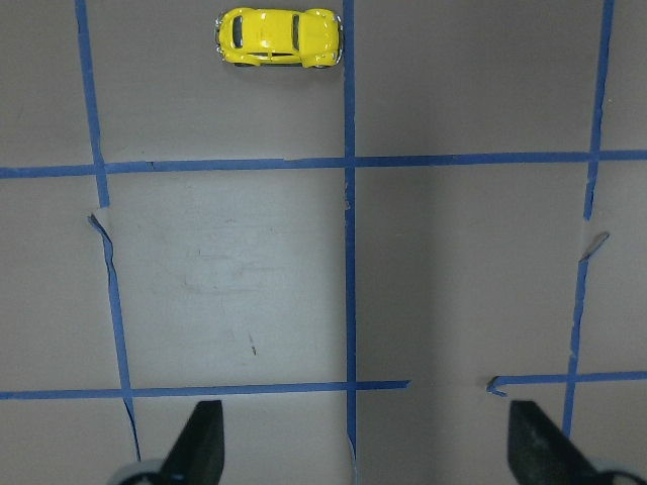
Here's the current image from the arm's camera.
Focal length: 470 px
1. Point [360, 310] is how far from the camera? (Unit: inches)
19.4 in or so.
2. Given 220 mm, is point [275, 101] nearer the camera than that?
Nope
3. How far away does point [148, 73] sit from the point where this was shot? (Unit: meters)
It's about 0.437 m away.
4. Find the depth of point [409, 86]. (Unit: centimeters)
Depth: 44.6 cm.
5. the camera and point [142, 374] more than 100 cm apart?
Nope
